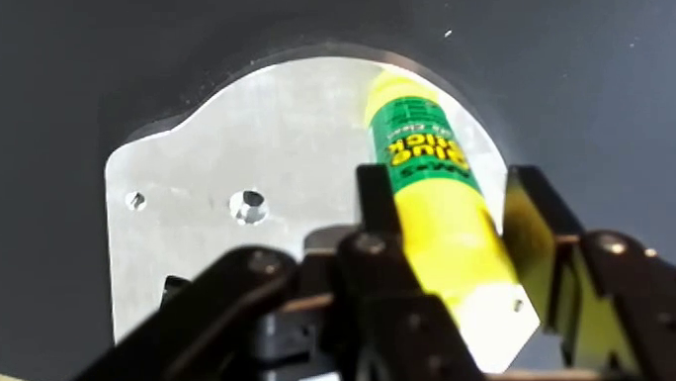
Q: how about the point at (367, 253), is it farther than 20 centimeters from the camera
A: no
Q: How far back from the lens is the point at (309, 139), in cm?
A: about 28.2 centimeters
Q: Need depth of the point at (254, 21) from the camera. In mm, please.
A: about 277 millimeters
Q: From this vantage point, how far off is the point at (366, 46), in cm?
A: about 27.8 centimeters
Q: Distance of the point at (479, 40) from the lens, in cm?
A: about 27.4 centimeters
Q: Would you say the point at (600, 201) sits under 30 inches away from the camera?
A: yes
